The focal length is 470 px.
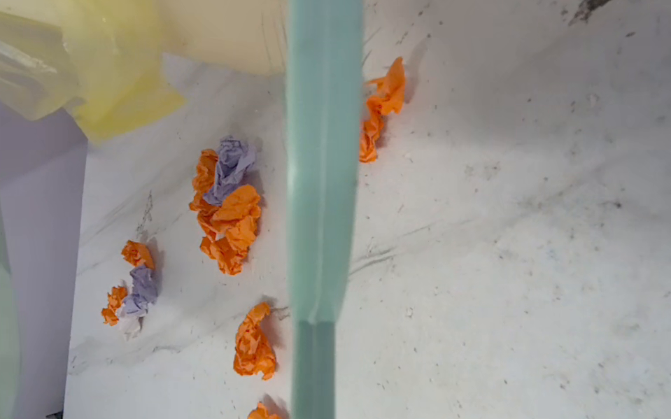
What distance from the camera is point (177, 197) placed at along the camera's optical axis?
389mm

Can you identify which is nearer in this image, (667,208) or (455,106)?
(667,208)

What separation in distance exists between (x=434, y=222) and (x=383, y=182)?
3.6cm

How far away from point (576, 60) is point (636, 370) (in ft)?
0.346

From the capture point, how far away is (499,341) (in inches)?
7.78

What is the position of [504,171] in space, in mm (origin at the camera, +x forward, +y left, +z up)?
(201, -69, 14)

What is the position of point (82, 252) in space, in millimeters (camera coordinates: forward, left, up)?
(538, 300, -48)

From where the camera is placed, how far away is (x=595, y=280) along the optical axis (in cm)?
17.5

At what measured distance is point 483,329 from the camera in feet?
0.664

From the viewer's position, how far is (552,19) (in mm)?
191

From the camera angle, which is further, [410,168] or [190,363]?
[190,363]

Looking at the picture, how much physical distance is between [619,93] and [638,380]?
3.64 inches

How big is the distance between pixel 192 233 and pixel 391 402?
20.8cm

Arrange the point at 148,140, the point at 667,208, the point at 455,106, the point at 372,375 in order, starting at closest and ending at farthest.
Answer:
1. the point at 667,208
2. the point at 455,106
3. the point at 372,375
4. the point at 148,140

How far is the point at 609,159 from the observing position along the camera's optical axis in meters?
0.175

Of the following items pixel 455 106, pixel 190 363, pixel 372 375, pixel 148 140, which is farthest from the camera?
pixel 148 140

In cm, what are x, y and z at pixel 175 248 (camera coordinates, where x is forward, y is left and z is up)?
(38.7, 13.4, -3.1)

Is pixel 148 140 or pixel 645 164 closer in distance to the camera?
pixel 645 164

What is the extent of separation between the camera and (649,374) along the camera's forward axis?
16.3 cm

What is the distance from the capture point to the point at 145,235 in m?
0.424

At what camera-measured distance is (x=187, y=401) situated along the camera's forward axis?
14.20 inches

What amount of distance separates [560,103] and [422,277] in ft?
0.292

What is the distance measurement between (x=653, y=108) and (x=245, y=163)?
0.217m
